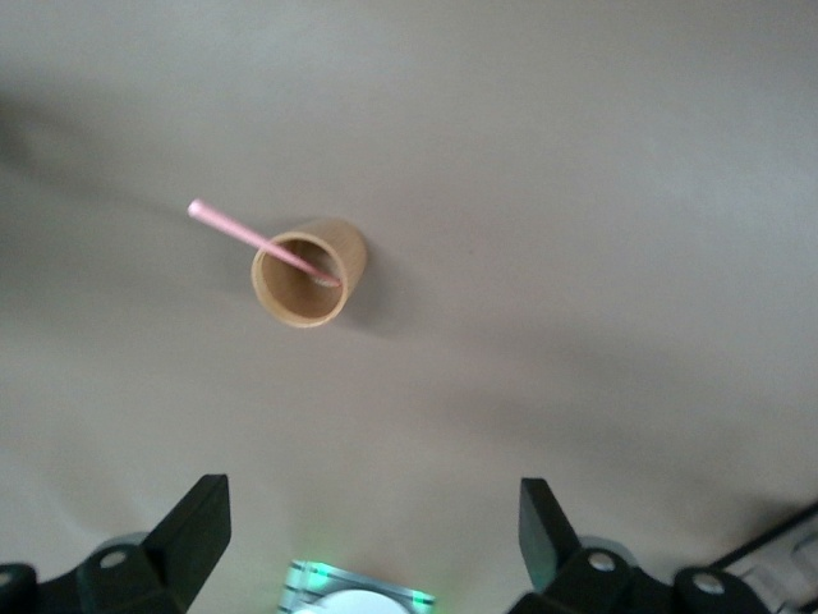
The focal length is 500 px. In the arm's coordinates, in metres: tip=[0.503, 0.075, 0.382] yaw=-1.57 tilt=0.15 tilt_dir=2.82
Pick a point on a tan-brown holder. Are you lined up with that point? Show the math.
Tan-brown holder: pixel (330, 243)
Spot straight below the gripper: (415, 274)
Gap right in the image: about -0.067 m
Gap up in the image: about 0.047 m
Image right, in the arm's axes = (cos(yaw), sin(yaw)) = (cos(-1.57), sin(-1.57)) = (0.001, -1.000)
Image up, in the arm's axes = (-sin(yaw), cos(yaw)) = (1.000, 0.001)
Move = gap right * image right + gap up * image up = -0.067 * (0.001, -1.000) + 0.047 * (1.000, 0.001) = (0.047, 0.067) m
Target = tip + move = (0.503, 0.075) + (0.047, 0.067) = (0.550, 0.142) m
Distance to move = sqrt(0.047^2 + 0.067^2) = 0.082 m
Lined up (within 0.02 m)? 0.082 >= 0.02, so no
